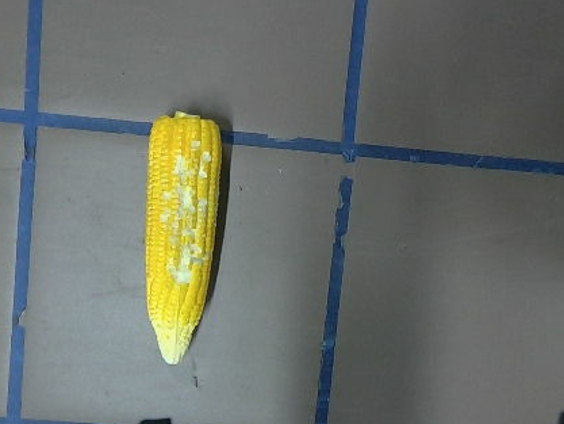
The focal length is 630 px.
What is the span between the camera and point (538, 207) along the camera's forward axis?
490 millimetres

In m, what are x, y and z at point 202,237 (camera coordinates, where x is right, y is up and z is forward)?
(-0.057, -0.019, 0.456)

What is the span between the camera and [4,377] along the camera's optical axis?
1.632 feet

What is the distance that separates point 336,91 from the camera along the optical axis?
0.475 metres

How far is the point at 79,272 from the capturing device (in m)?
0.490

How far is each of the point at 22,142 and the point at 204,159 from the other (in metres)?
0.142

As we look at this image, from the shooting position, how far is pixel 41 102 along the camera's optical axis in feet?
1.548

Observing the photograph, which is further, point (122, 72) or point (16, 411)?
point (16, 411)

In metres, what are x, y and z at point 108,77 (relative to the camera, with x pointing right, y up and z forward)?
(-0.129, 0.100, 0.471)

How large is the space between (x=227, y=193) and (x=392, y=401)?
21.5 cm

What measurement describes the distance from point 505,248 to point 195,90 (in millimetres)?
273

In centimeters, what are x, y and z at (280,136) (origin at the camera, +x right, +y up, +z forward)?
(-0.1, 5.8, 48.0)

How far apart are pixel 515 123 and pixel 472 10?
0.094 metres

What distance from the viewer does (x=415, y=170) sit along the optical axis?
0.484m

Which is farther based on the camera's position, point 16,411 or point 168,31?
point 16,411

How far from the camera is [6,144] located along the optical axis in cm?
47.5

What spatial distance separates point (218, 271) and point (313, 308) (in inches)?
3.16

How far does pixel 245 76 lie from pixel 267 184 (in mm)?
84

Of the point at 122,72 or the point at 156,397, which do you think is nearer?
the point at 122,72

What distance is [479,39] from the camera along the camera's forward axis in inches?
18.57

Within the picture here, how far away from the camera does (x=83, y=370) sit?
499mm
